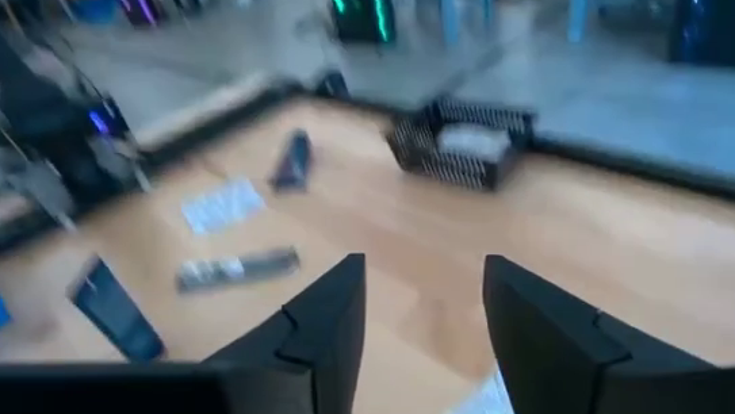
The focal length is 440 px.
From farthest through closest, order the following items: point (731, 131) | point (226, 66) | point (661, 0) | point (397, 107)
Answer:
point (226, 66) > point (661, 0) > point (731, 131) > point (397, 107)

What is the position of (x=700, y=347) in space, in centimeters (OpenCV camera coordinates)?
(23.3, 9.8, 29.6)

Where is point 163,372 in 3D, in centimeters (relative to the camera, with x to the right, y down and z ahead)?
(-1.6, 1.3, 3.6)

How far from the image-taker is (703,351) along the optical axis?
0.294m

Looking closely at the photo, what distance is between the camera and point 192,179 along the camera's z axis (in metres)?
0.654

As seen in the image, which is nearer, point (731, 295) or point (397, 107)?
point (731, 295)

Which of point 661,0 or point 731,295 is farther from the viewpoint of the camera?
point 661,0

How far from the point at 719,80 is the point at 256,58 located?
131.06 inches

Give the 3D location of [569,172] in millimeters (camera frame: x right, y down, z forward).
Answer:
(227, -39, 483)

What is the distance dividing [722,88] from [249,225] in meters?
2.500

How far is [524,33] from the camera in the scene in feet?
10.640

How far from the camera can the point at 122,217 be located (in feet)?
1.990

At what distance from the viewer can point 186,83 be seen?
3.683 meters

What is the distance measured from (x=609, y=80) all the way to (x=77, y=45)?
558.0 centimetres

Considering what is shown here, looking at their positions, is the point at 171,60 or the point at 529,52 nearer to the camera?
the point at 529,52

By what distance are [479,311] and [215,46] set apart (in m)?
4.620

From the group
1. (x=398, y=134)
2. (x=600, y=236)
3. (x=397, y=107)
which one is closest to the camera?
(x=600, y=236)

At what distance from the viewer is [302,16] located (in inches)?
184.83

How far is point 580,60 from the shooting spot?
8.715ft

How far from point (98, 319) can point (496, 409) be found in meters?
0.298

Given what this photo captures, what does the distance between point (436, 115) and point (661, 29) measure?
304.6 cm

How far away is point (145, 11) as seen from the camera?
15.426 feet

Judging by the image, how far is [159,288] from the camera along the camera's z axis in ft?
1.546
